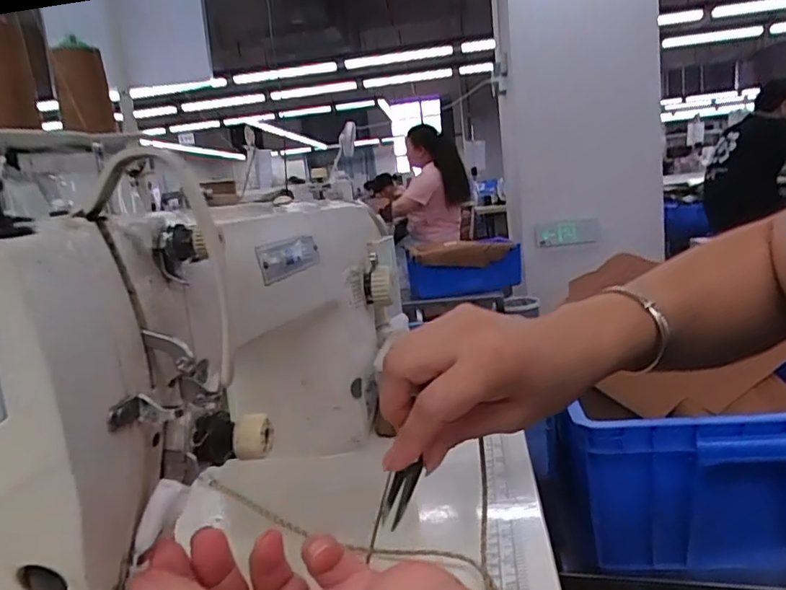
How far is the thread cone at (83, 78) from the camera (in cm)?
65.7
